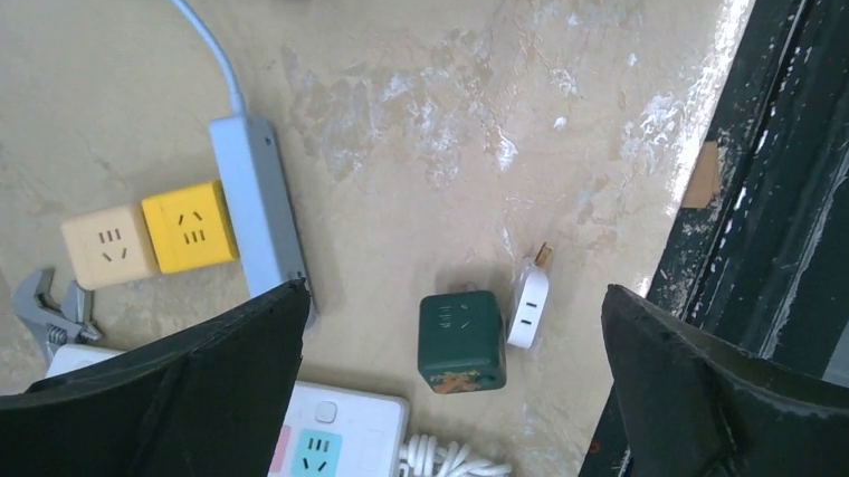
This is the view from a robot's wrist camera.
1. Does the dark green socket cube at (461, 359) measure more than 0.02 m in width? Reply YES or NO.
YES
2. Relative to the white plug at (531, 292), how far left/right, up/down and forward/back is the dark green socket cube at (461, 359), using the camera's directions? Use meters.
left by 0.046, then down by 0.045, then back by 0.001
